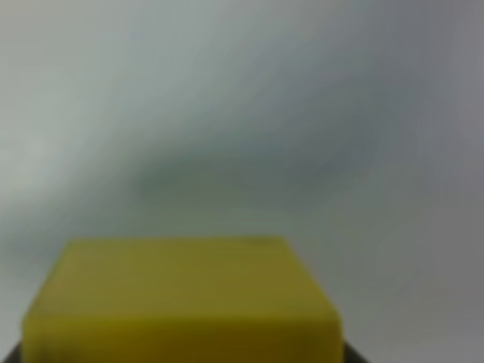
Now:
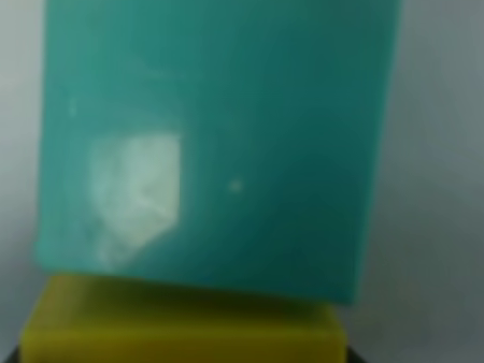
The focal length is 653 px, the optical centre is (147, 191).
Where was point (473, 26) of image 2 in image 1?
out of view
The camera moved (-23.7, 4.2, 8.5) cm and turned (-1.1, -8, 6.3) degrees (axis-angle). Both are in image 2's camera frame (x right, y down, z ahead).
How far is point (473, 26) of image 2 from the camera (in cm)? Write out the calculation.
Match in image 1: out of view, so can't triangulate
Estimated depth ≈ 12.3 cm
